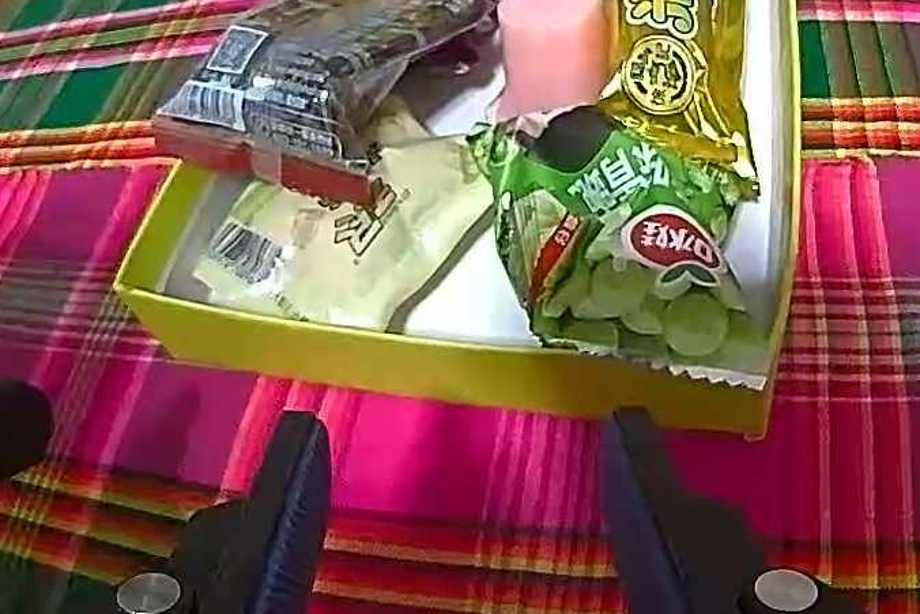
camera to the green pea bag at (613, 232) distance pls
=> 15.5 cm
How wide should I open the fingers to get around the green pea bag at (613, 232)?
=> 4.4 cm
